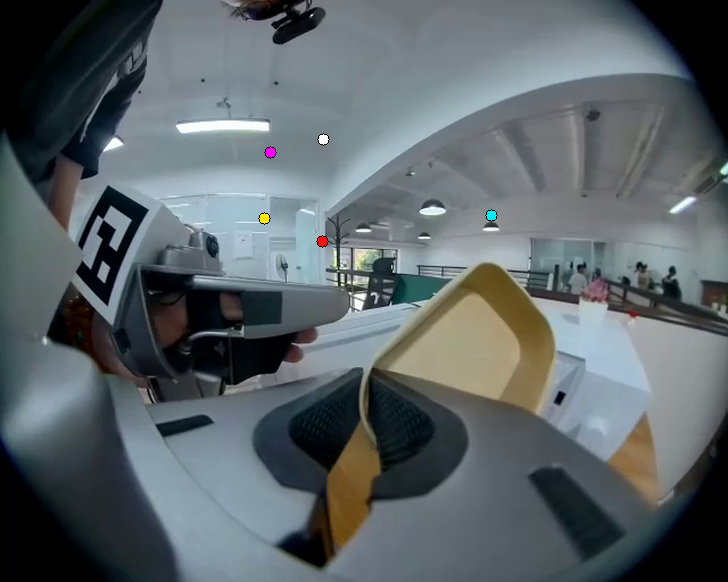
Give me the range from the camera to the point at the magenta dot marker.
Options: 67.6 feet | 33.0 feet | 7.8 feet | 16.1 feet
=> 7.8 feet
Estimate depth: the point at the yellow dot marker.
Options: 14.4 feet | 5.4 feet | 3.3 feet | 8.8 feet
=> 8.8 feet
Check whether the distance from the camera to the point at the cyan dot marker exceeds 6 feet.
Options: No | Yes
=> Yes
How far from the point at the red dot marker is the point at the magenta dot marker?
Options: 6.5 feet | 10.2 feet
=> 6.5 feet
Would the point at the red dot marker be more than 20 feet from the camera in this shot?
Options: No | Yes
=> No
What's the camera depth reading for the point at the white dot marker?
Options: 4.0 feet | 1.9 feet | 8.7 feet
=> 8.7 feet
